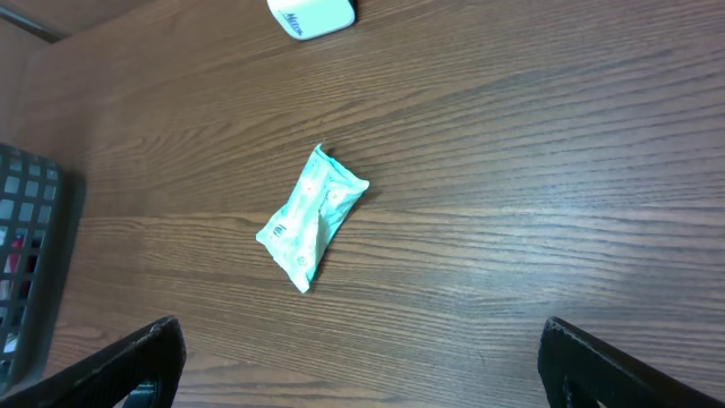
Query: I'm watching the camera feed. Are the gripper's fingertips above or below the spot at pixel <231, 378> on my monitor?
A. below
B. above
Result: B
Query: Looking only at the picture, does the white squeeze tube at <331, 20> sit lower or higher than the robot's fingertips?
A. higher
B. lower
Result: A
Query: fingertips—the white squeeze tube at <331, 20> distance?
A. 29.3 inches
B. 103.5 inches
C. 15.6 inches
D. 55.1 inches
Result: C
